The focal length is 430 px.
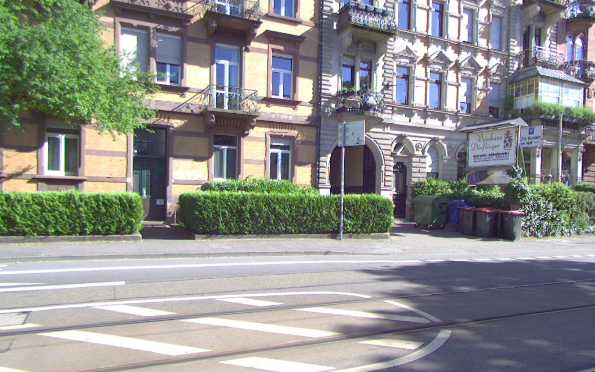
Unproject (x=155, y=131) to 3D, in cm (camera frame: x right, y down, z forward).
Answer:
(-689, -252, 2112)

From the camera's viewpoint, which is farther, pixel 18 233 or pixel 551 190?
pixel 551 190

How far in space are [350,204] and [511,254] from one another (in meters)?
5.16

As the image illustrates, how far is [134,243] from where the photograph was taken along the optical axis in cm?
1115

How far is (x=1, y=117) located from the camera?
11613mm

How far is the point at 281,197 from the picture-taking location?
13525 mm

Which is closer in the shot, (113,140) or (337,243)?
(337,243)

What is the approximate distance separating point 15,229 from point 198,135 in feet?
27.0

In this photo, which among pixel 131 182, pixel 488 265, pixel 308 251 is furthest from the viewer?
pixel 131 182

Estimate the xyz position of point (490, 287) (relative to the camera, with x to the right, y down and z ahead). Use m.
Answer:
(3.25, 1.64, 7.21)

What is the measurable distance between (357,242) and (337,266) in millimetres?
4370

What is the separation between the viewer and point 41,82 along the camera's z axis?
33.0 ft

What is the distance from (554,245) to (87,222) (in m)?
14.1

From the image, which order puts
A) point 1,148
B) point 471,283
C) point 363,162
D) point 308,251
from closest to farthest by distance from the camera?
point 471,283, point 308,251, point 1,148, point 363,162

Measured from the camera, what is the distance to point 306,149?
794 inches

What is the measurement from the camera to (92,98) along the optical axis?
36.9ft

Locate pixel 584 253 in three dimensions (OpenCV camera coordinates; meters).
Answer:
(7.82, 1.76, 11.68)

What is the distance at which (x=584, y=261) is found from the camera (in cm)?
1004

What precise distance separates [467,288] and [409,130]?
16412 mm

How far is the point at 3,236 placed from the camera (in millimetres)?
10953

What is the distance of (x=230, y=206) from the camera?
42.5ft

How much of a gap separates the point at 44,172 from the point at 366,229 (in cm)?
1186

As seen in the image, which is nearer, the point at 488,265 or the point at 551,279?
the point at 551,279
